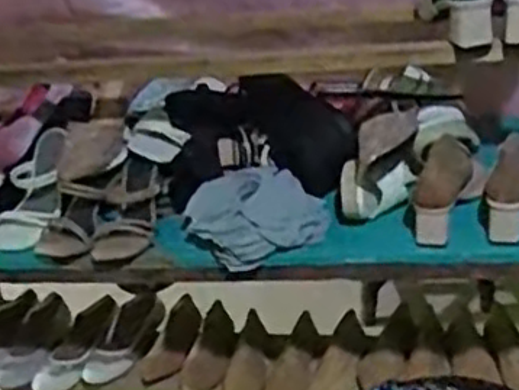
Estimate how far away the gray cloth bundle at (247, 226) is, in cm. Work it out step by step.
Endpoints: (188, 235), (302, 187)
Physical span ≈ 18.3 cm
Span in pixels = sqrt((302 - 188)^2 + (235 - 187)^2) = 124 px
Focal length ≈ 830 px
Distance = focal length * physical span / span in pixels = 830 * 18.3 / 124 = 122.5 cm
